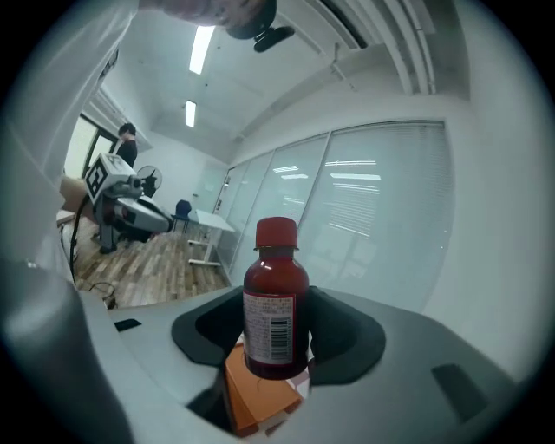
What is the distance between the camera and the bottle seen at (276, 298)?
0.07 m.

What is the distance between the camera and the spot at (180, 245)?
2.34 m.

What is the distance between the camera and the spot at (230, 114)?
2.55 m.

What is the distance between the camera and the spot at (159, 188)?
3.04 m.

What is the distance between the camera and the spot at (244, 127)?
3.01 m.

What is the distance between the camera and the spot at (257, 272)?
0.08 m.

